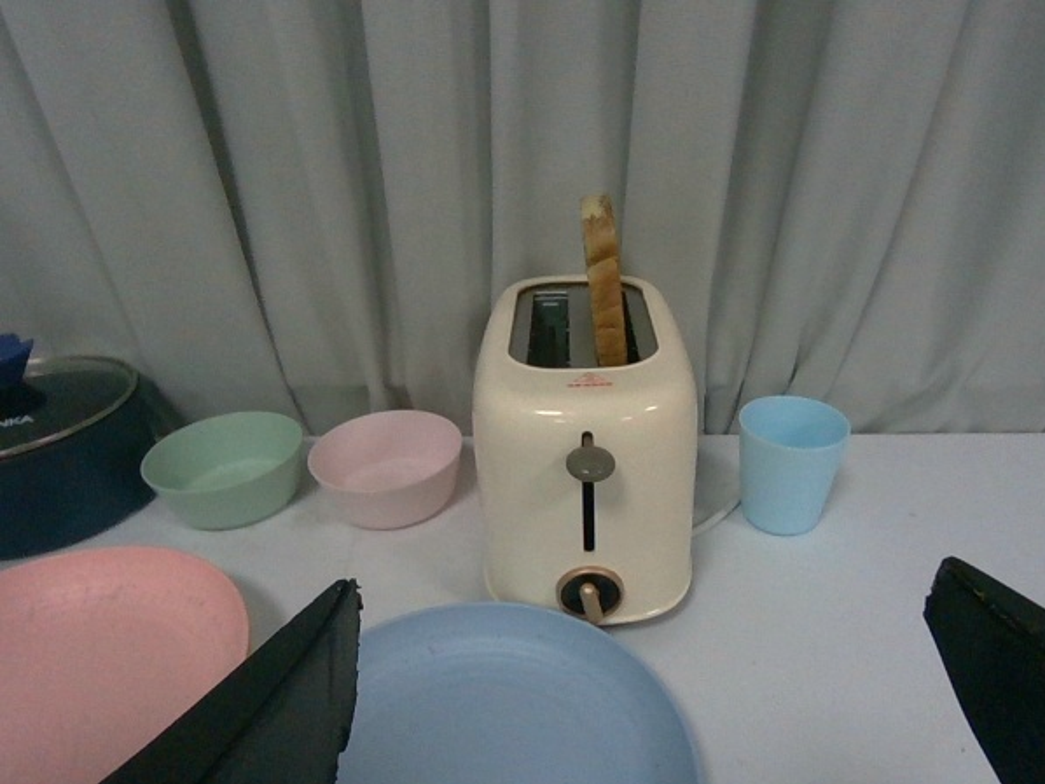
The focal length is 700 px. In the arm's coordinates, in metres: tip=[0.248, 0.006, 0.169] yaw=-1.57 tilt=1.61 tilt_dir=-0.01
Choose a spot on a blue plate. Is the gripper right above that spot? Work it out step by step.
Blue plate: pixel (505, 734)
Where the gripper would land: below the image
Offset right in the image ~ -0.043 m
Offset up in the image ~ 0.170 m
Image right, in the arm's axes = (cos(yaw), sin(yaw)) = (cos(-1.57), sin(-1.57)) = (0.001, -1.000)
Image up, in the arm's axes = (-sin(yaw), cos(yaw)) = (1.000, 0.001)
Move = offset right * image right + offset up * image up = -0.043 * (0.001, -1.000) + 0.170 * (1.000, 0.001) = (0.170, 0.043) m
New position = tip + move = (0.248, 0.006) + (0.170, 0.043) = (0.418, 0.049) m
Distance to move = sqrt(0.170**2 + 0.043**2) = 0.175 m
Lined up (within 0.02 m)? 0.175 >= 0.02, so no
